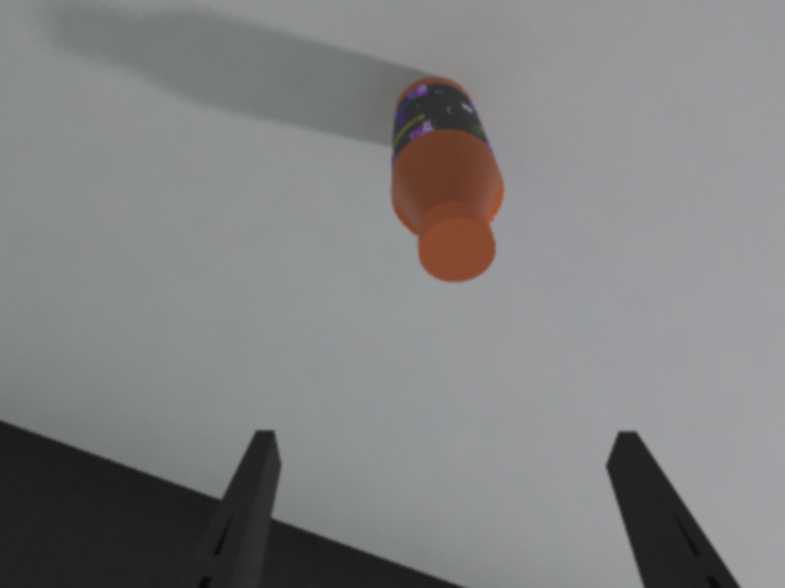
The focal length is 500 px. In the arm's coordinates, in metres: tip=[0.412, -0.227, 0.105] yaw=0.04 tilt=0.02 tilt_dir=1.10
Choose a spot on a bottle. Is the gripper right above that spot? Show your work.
Bottle: pixel (444, 180)
Spot straight below the gripper: (428, 245)
Gap right in the picture ≈ 0.008 m
Gap up in the picture ≈ 0.015 m
Picture right, in the arm's axes = (cos(yaw), sin(yaw)) = (cos(0.04), sin(0.04)) = (0.999, 0.040)
Picture up, in the arm's axes = (-sin(yaw), cos(yaw)) = (-0.040, 0.999)
Move = gap right × picture right + gap up × picture up = 0.008 × (0.999, 0.040) + 0.015 × (-0.040, 0.999) = (0.007, 0.015) m
New position = tip + move = (0.412, -0.227) + (0.007, 0.015) = (0.419, -0.212) m
Distance to move = √(0.007² + 0.015²) = 0.017 m
Lined up (within 0.02 m)? 0.017 < 0.02, so yes
